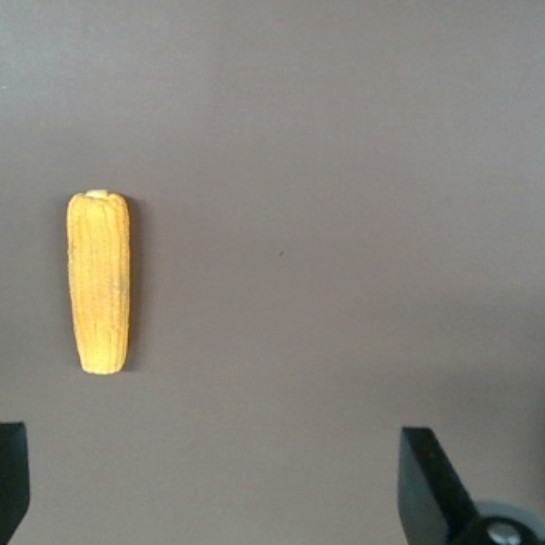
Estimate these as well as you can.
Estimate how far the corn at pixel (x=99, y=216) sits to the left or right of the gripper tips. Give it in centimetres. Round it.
Left: 12 centimeters
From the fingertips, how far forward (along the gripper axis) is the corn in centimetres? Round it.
About 35 centimeters
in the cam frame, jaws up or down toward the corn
Up
